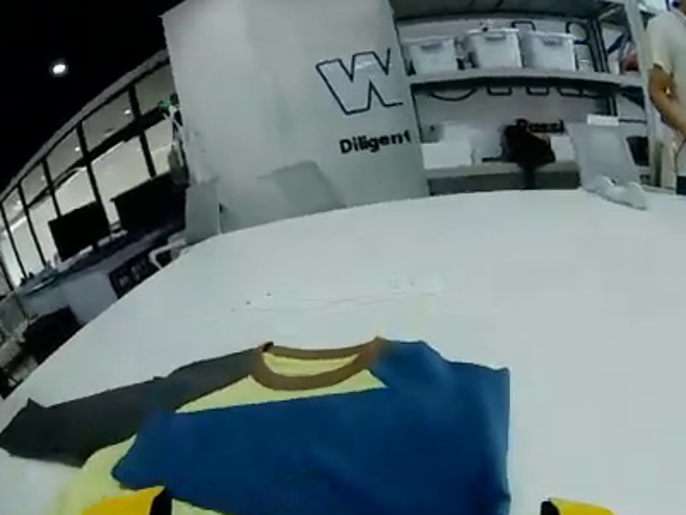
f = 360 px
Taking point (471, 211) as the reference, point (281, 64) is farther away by 65.6 inches.
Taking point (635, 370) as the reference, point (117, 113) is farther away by 118.1 inches.
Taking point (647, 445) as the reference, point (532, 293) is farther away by 8.7 inches.
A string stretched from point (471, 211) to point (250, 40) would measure 96.2 inches.
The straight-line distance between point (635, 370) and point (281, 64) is 110.2 inches.
